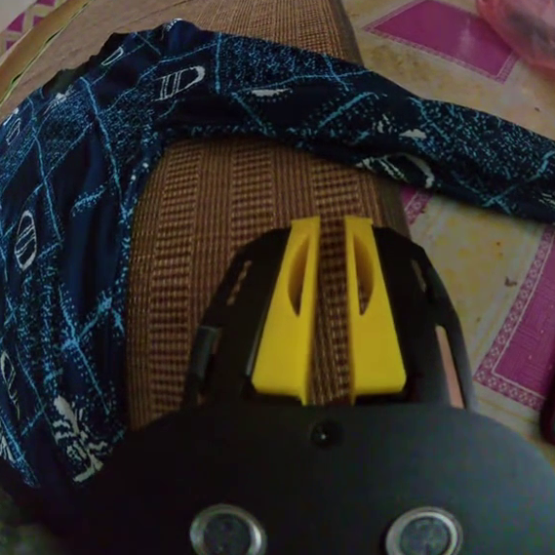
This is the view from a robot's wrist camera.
What is the depth separation between the surface at [336, 58] and the surface at [122, 140], the farther of the two (inches)? Leave out the unit.
1.9
What is the depth separation between the surface at [521, 404] and the surface at [111, 84], the farther of the two (inches)? Leave out the unit.
7.6
What is the depth separation between the surface at [500, 223] and the surface at [155, 144], the farther of the two (inches)? Leave out the unit.
3.3
Can you estimate how far the surface at [111, 84] is from the surface at [122, 140] (inches)? Leave out the unit.
6.9
Less than 20 inches between the lens and the surface at [234, 39]? True or false?
True.
Quick check: how far is the surface at [234, 39] from the surface at [155, 144] (inches)? Leave out the unit.
8.0
Tell me the distance between the surface at [500, 223] and the surface at [521, 404]. Give it in inches. Leave out the unit.
6.6
